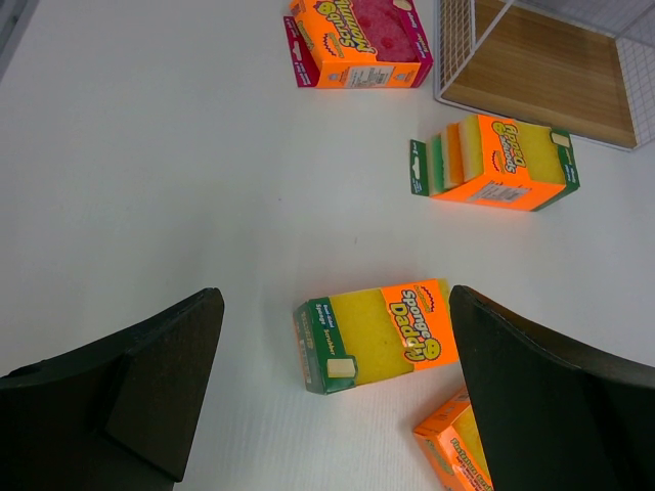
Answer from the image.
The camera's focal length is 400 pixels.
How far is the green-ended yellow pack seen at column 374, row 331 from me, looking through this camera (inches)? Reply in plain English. Depth: 12.2 inches.
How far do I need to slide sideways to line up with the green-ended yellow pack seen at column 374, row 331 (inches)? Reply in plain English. Roughly 1.2 inches to the right.
